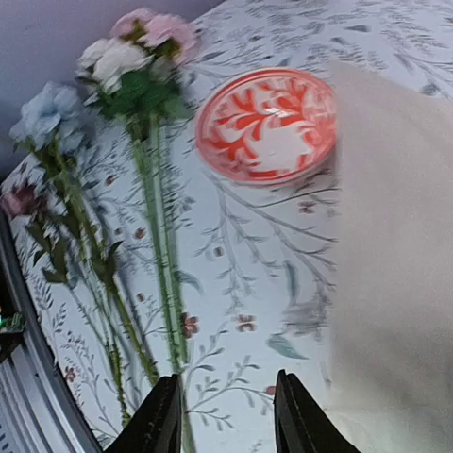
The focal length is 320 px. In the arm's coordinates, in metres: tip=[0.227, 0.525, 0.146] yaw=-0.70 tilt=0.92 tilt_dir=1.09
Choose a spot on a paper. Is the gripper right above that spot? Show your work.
Paper: pixel (427, 313)
Where the gripper would land: (278, 376)
Error right in the picture: about 0.106 m
Error up in the picture: about 0.028 m
Picture right, in the arm's axes = (cos(yaw), sin(yaw)) = (cos(-0.70), sin(-0.70)) = (0.765, -0.644)
Picture up, in the arm's axes = (-sin(yaw), cos(yaw)) = (0.644, 0.765)
Move = error right * picture right + error up * picture up = 0.106 * (0.765, -0.644) + 0.028 * (0.644, 0.765) = (0.099, -0.047) m
Goal = tip + move = (0.227, 0.525) + (0.099, -0.047) = (0.326, 0.478) m
Distance to move = sqrt(0.099^2 + (-0.047)^2) = 0.110 m
Lined up (within 0.02 m)? 0.110 >= 0.02, so no
